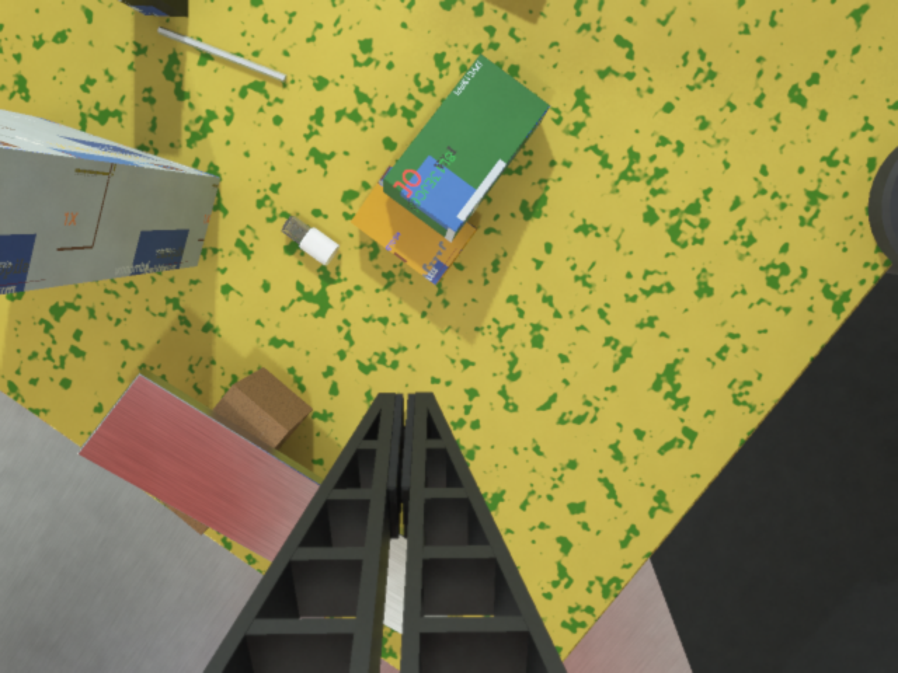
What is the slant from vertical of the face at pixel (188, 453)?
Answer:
71 degrees
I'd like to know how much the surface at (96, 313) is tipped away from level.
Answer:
0 degrees
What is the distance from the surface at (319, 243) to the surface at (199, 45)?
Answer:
14.0cm
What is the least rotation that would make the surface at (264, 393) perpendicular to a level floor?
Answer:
0 degrees
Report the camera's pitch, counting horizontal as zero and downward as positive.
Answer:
80 degrees
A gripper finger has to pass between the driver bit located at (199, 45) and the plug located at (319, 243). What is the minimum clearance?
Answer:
8.0cm
